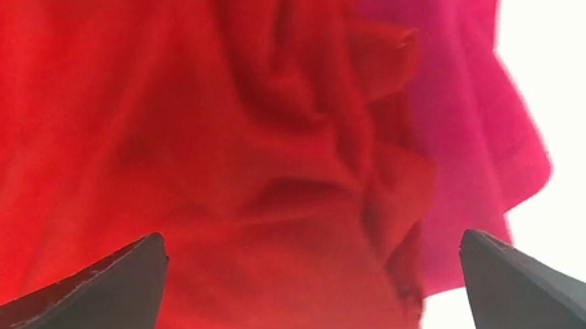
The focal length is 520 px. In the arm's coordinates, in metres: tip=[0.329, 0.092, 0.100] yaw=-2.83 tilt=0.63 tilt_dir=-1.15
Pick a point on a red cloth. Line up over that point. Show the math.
Red cloth: at (133, 53)
Where the gripper would land: (320, 210)
Error right in the picture ≈ -0.055 m
Error up in the picture ≈ 0.052 m
Picture right, in the arm's axes = (cos(yaw), sin(yaw)) = (cos(-2.83), sin(-2.83)) = (-0.952, -0.307)
Picture up, in the arm's axes = (-sin(yaw), cos(yaw)) = (0.307, -0.952)
Move = error right × picture right + error up × picture up = -0.055 × (-0.952, -0.307) + 0.052 × (0.307, -0.952) = (0.068, -0.033) m
Goal = tip + move = (0.329, 0.092) + (0.068, -0.033) = (0.397, 0.059) m
Distance to move = √(0.068² + (-0.033)²) = 0.076 m
Lined up before the move (within 0.02 m)? 0.076 ≥ 0.02, so no
